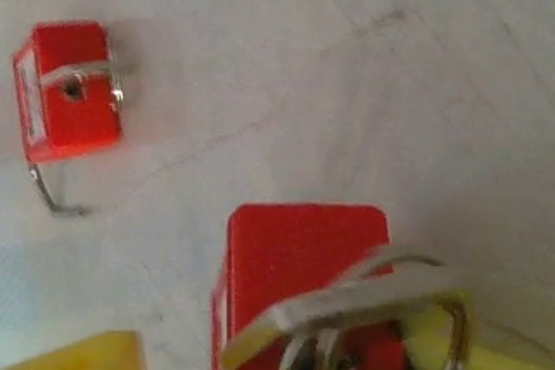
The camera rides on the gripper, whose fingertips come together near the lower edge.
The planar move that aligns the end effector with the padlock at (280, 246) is 0.1 inches to the right and 0.7 inches up.
